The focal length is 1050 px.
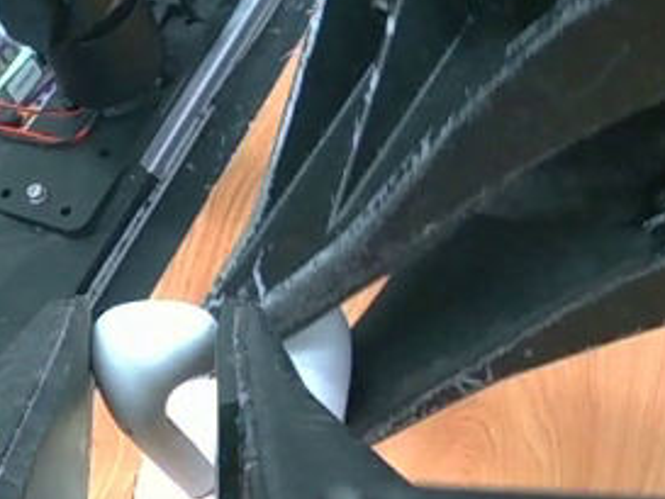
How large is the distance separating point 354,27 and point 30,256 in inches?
14.56

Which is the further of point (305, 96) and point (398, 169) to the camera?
point (305, 96)

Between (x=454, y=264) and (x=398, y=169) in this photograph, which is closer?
(x=398, y=169)

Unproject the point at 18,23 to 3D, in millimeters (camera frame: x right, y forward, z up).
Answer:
(-152, 488, 110)

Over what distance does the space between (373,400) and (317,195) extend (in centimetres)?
3.7

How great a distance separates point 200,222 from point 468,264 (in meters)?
0.348

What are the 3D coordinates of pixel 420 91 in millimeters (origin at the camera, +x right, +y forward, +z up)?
(14, 177, 27)

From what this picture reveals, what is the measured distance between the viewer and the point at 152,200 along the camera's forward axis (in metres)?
0.543

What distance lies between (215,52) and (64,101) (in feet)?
0.295

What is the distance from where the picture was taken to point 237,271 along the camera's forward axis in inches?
7.34

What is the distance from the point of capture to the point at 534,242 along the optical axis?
0.184m

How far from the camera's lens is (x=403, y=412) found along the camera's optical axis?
185 millimetres

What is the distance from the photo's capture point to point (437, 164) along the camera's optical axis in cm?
15.4

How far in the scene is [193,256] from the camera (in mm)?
514

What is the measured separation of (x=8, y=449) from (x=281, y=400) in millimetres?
28

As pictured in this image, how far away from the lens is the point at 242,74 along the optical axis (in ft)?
1.931

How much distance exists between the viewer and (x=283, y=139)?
19.3 cm

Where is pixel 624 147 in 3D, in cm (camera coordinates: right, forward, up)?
(4.7, 17.8, 1.7)

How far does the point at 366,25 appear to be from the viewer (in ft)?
0.641

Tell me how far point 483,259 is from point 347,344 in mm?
28
